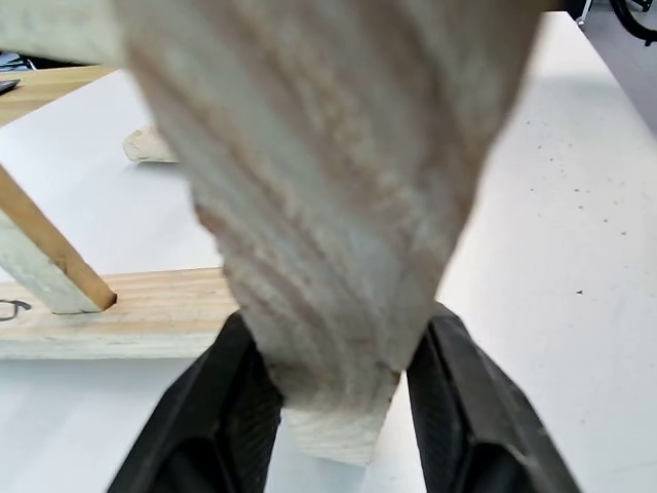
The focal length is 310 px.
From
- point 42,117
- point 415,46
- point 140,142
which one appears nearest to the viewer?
point 415,46

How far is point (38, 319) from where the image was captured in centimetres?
12.8

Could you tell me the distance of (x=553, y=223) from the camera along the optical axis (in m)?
0.190

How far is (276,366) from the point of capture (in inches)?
2.64

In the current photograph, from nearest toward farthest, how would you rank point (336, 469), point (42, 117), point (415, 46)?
point (415, 46), point (336, 469), point (42, 117)

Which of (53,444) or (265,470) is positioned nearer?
(265,470)

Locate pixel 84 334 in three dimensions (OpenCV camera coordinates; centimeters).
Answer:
(-9.9, 2.5, 12.2)

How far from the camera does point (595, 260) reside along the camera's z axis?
0.551 ft

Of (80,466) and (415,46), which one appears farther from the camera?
(80,466)

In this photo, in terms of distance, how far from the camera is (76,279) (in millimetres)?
117

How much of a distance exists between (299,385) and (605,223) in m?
0.212

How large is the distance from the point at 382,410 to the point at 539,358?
9.6 cm

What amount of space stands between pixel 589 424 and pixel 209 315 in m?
0.150

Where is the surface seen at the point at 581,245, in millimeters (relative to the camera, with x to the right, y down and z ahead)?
(137, -14, 176)

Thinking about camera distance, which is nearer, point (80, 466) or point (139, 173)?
point (80, 466)

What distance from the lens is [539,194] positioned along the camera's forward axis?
0.209 meters

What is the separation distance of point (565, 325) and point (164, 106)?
0.171m

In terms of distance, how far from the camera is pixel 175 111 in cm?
4.0

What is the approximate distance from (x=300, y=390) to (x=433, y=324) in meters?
0.035

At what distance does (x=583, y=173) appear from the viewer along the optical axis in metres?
0.221

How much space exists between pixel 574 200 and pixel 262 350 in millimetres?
227

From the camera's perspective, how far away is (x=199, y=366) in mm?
61

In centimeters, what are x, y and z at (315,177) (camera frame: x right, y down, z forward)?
(-0.3, -1.4, 4.6)
